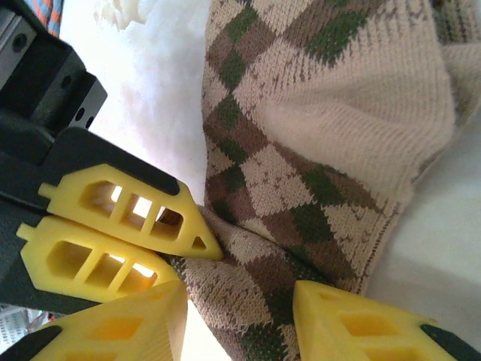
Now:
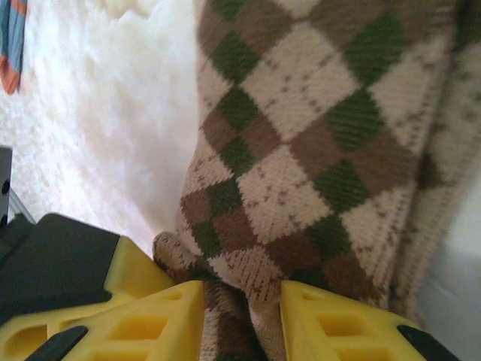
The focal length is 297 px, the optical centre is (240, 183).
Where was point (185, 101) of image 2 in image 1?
[169, 81]
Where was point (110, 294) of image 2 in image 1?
moved
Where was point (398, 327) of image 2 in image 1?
on the gripper
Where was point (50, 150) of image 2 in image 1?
hidden
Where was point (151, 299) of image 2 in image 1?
on the gripper
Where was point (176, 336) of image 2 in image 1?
on the gripper
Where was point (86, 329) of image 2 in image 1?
on the gripper
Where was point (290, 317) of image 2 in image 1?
on the gripper
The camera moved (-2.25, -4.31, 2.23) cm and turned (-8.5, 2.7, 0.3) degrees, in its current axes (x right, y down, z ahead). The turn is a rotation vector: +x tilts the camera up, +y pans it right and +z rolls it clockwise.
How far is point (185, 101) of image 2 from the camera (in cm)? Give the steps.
Same point in image 1: (169, 81)
Lens distortion: small
Corrected for the turn = (169, 81) rotated by (8.5, -2.7, -0.3) degrees = (148, 27)
Disparity in y = 27 - 101 = -74 px
Pixels from centre = 27 - 183 = -156 px
Depth = (focal length * move down - pixels from centre * move ahead) / disparity = (297 * (-4.31) - (-156) * 2.23) / (-74) = (-1280.07 - (-347.88)) / (-74) = -932.19 / (-74) = 12.6 cm
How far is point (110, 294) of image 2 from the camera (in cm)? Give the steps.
Same point in image 1: it moved, so can't triangulate
Depth ≈ 9.7 cm
